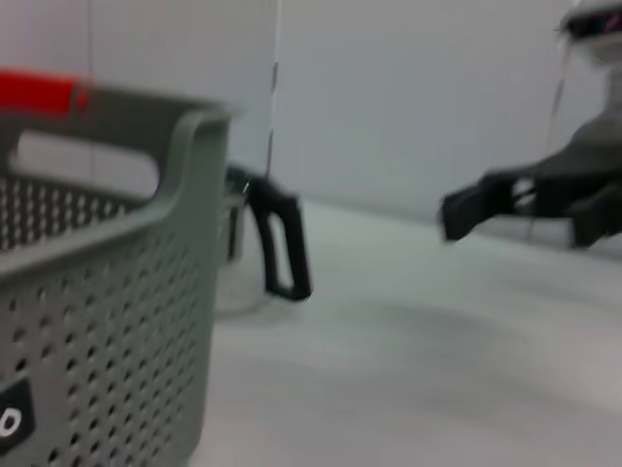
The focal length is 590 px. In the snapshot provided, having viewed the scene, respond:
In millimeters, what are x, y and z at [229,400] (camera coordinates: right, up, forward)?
(-48, -106, 385)

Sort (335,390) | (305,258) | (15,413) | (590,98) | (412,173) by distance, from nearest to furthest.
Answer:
(15,413) → (335,390) → (305,258) → (590,98) → (412,173)

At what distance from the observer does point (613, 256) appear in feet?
2.522

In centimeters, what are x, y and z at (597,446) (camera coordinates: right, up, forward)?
(18.4, -13.2, 37.6)

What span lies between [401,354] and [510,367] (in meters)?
0.084

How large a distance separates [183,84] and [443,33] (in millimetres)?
344

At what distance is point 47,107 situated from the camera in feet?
1.185

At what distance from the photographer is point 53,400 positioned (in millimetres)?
201

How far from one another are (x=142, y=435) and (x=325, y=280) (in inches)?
13.92

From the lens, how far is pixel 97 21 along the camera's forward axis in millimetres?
742

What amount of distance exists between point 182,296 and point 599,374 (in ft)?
1.164

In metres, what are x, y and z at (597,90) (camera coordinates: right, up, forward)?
(0.357, 0.178, 0.728)

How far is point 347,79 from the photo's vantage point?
840mm

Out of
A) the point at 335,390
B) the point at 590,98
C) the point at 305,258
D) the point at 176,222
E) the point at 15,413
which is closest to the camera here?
the point at 15,413

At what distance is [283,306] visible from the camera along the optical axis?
0.528 m

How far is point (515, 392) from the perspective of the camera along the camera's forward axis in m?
0.429

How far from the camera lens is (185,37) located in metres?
0.739

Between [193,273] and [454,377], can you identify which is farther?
[454,377]

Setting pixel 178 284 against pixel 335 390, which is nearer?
pixel 178 284

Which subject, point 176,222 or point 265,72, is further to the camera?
point 265,72

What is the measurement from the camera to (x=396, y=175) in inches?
33.41

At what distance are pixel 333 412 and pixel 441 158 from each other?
51.7 cm

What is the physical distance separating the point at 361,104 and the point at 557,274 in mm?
351
